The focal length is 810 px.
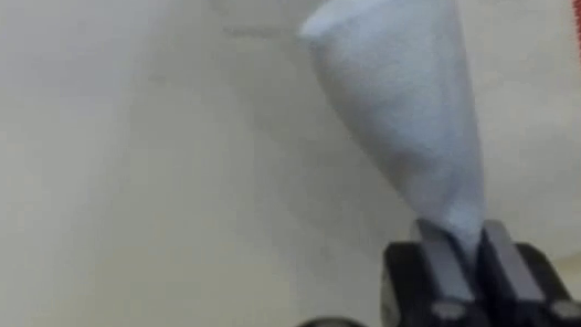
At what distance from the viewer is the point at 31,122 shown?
0.273 meters

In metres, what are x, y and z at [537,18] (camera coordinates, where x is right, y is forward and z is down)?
(0.078, 0.256, -0.046)

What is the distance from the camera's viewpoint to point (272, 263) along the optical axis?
29.2 centimetres

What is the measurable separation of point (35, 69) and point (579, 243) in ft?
0.636

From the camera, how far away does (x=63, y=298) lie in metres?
0.296

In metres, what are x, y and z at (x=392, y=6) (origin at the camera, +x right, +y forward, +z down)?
(0.020, 0.155, -0.030)

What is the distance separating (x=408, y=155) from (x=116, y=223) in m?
0.154

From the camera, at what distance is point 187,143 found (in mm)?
276

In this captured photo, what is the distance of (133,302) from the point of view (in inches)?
11.67

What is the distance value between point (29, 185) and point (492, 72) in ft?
0.525

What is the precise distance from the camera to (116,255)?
11.42 inches

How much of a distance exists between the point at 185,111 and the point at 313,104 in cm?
4.3

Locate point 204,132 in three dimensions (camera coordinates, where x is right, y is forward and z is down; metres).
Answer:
(-0.029, 0.275, -0.011)

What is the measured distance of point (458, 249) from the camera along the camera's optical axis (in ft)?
0.511

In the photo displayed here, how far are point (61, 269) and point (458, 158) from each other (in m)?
0.181

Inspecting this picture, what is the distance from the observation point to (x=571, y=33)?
0.847 feet

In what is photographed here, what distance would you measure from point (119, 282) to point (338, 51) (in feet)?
0.542

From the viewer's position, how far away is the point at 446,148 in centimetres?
15.7
